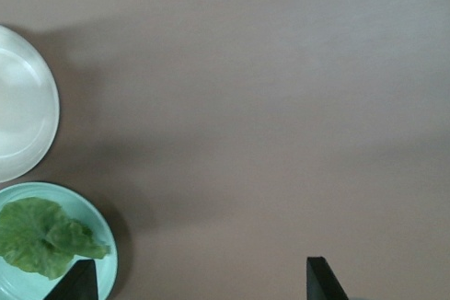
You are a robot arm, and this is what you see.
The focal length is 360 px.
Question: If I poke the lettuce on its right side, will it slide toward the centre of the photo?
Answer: No.

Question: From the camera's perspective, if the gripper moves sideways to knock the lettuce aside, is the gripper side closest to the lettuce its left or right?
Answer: Left.

